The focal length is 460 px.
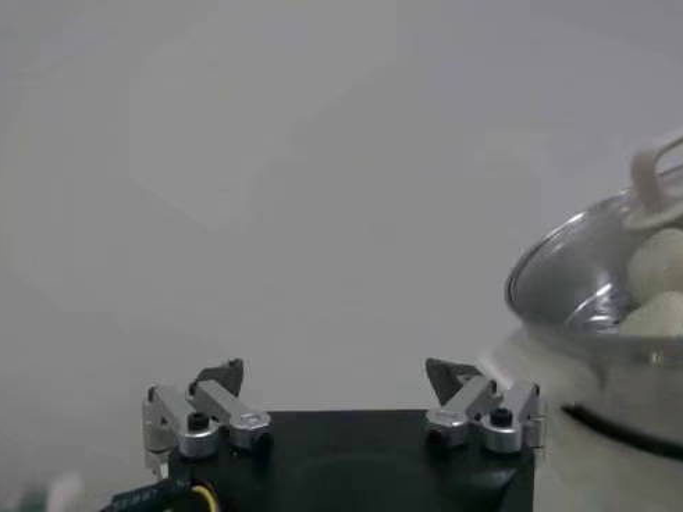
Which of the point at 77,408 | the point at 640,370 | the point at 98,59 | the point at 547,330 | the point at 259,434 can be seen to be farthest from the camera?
the point at 77,408

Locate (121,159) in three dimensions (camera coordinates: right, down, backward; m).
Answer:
(-0.284, -0.125, -0.572)

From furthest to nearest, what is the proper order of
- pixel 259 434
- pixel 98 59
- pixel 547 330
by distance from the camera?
1. pixel 98 59
2. pixel 547 330
3. pixel 259 434

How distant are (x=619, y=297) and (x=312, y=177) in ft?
1.171

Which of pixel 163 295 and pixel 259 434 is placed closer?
pixel 259 434

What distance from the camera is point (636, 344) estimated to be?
23.1cm

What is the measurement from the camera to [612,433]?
10.91 inches

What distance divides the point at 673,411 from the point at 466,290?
38.0 centimetres

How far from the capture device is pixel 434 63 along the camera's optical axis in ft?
1.883

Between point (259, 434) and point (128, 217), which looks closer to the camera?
point (259, 434)

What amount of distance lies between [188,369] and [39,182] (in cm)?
31.5

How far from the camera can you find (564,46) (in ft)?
1.895

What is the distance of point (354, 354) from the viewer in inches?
24.47

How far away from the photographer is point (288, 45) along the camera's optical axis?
22.19 inches

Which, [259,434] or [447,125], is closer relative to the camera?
[259,434]

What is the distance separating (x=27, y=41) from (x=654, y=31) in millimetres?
777

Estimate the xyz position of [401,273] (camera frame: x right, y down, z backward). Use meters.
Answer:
(0.077, 0.023, -0.609)

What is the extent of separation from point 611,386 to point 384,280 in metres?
0.365

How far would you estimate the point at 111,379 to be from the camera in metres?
0.611

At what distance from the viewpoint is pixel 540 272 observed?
1.306 feet

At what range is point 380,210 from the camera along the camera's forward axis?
1.955ft

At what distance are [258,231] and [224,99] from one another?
17.1 centimetres

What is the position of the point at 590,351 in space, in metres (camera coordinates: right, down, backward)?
(0.135, 0.052, -0.257)
